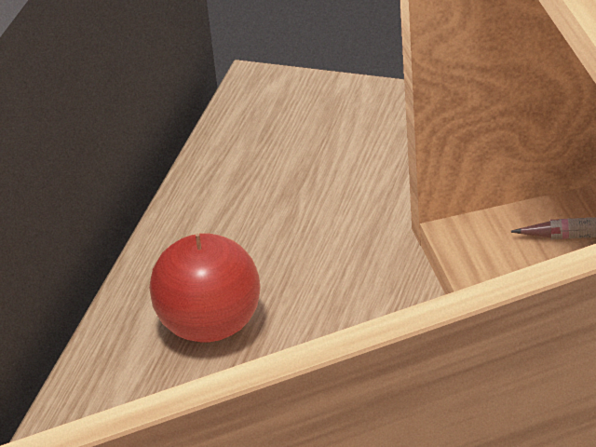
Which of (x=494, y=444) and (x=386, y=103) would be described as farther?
(x=386, y=103)

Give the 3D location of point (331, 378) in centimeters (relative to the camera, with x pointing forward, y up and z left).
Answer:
(65.0, -5.2, -1.1)

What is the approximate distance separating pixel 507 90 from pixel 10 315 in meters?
0.317

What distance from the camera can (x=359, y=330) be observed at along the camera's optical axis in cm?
65.7

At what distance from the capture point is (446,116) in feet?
3.713

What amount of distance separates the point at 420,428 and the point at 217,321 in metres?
0.429

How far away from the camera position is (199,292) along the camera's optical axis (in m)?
1.093

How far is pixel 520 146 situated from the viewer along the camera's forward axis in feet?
3.804

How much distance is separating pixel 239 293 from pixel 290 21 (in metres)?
1.466

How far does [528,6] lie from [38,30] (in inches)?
10.95

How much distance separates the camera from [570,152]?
117.2cm

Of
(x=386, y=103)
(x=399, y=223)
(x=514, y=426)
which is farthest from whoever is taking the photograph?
(x=386, y=103)

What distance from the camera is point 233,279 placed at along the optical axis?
3.606 ft

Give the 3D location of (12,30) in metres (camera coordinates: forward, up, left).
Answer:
(1.061, 0.106, 0.157)

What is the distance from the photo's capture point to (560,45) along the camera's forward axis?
1121 millimetres

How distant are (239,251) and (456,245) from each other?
0.136 meters

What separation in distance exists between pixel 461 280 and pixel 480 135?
0.088m

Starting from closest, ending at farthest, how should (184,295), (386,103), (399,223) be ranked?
(184,295) → (399,223) → (386,103)

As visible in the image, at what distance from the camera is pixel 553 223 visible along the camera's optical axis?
1148 millimetres

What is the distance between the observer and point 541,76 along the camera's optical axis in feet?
3.713

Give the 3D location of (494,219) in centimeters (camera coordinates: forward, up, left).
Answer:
(117.4, 0.3, -11.9)

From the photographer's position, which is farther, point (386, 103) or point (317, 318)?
point (386, 103)

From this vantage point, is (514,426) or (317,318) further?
(317,318)
